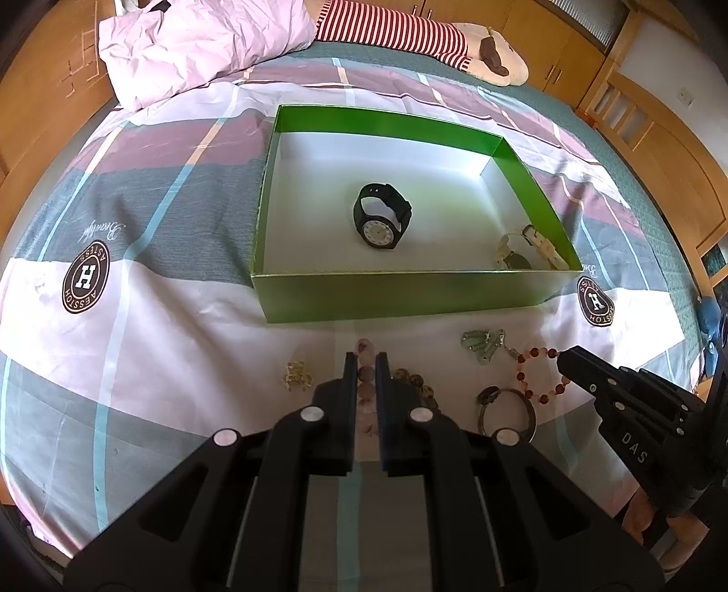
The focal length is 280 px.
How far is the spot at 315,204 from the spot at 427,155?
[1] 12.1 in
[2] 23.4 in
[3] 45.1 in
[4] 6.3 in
4
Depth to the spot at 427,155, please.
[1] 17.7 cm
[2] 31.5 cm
2
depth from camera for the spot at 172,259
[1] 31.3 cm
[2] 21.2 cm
2
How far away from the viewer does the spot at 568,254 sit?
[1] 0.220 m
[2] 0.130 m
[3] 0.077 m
1
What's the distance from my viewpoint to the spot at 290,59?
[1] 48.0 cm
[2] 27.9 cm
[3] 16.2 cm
1
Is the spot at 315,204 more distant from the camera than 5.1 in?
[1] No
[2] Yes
2
